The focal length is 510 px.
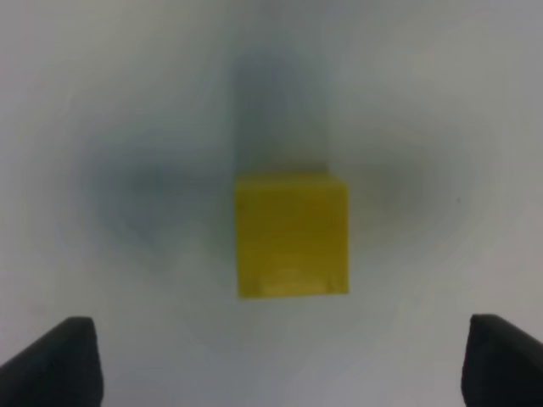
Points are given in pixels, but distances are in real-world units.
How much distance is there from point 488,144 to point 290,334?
0.378 ft

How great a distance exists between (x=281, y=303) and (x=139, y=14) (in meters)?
0.13

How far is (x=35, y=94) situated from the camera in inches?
7.94

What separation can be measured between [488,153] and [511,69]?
34 mm

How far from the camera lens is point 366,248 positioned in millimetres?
219

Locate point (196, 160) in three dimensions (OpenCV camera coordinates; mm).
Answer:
(-32, -19, 209)

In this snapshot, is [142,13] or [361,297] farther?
[361,297]

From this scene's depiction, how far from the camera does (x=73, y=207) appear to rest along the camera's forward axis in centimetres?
21.0

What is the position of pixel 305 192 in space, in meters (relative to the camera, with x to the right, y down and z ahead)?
(0.010, -0.005, 0.175)

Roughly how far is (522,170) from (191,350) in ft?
0.52

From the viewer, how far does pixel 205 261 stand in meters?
0.22

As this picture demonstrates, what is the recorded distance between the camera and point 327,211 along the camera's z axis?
0.18 metres

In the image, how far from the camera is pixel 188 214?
21.3cm

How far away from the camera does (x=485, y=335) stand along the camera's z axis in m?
0.11

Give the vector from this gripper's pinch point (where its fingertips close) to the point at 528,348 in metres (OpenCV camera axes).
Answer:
(0.046, -0.002, -0.022)

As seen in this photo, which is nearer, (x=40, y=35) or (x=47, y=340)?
(x=47, y=340)

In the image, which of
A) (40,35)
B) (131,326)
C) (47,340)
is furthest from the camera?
(131,326)

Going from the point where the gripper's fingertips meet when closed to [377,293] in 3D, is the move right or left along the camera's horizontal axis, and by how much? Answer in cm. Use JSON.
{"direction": "right", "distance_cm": 4.0}

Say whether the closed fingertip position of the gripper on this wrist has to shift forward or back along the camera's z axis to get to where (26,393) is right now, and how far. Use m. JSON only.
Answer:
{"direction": "back", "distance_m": 0.036}

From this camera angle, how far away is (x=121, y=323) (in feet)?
0.72

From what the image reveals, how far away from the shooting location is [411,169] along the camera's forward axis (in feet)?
0.70

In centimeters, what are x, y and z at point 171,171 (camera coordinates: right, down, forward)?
(-4.2, -1.4, 20.9)

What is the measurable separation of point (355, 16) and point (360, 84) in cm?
2.6

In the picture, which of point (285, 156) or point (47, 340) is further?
point (285, 156)

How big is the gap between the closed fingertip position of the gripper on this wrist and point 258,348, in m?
0.11

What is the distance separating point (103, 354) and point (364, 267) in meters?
0.12

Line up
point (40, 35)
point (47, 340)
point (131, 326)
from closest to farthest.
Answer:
point (47, 340) < point (40, 35) < point (131, 326)
